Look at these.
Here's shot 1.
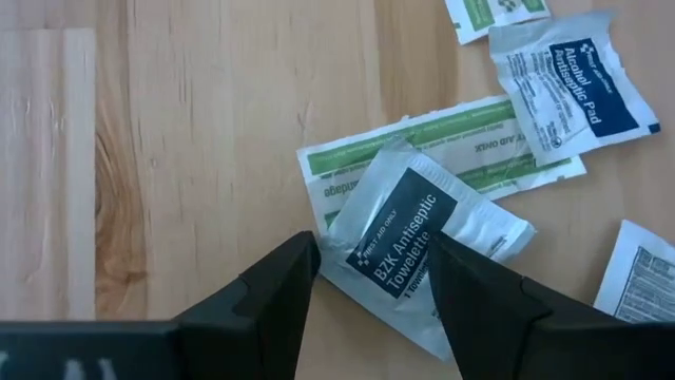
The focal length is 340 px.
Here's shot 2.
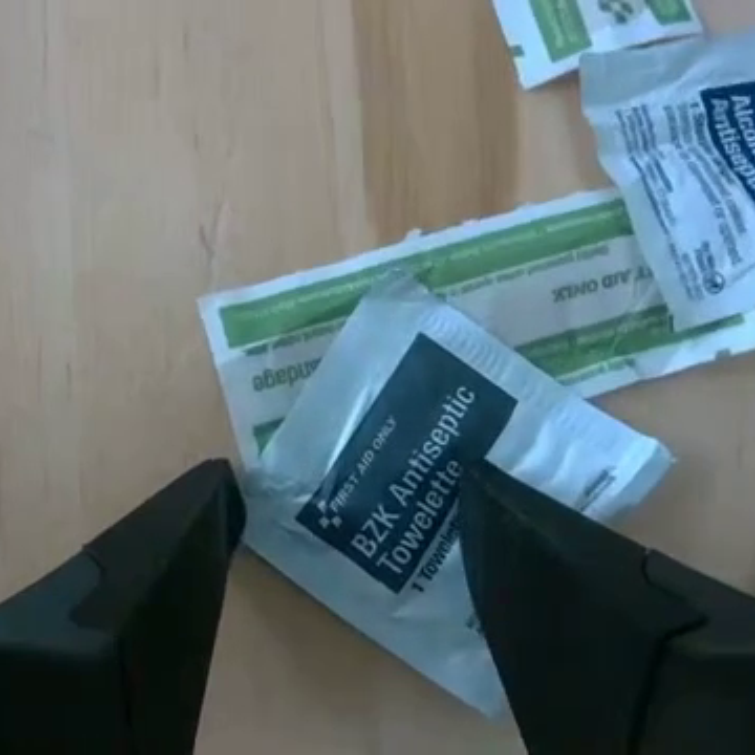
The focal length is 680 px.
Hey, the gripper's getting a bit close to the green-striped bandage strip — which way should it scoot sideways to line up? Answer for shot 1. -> right
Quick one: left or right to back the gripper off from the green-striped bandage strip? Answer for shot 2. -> left
